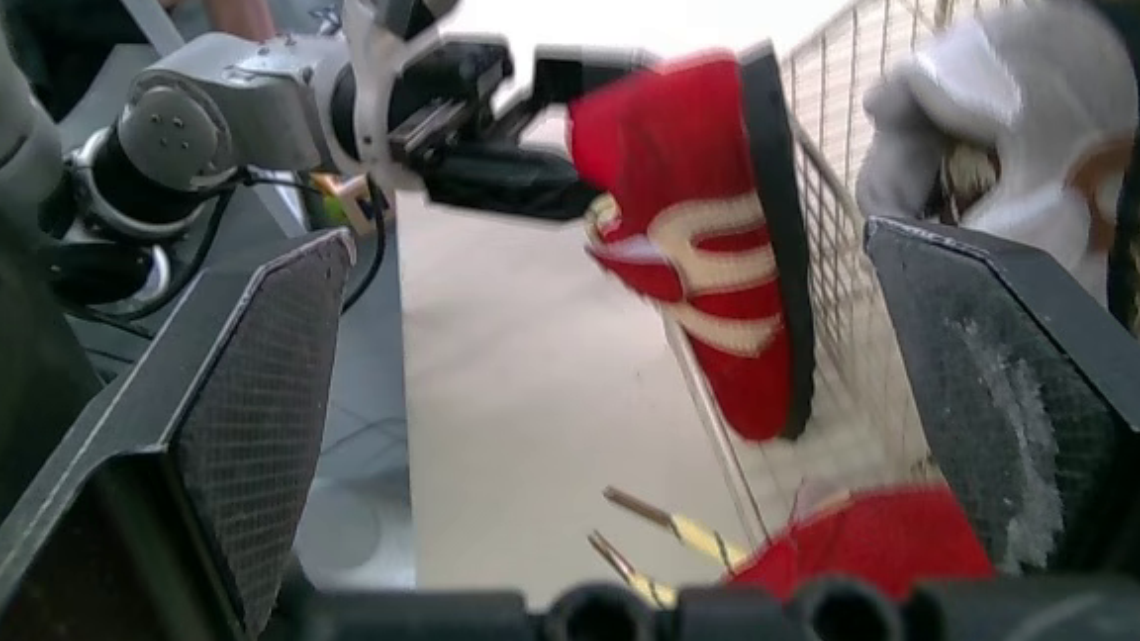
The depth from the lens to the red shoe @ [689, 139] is 218 millimeters.
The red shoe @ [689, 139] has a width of 59 millimeters.
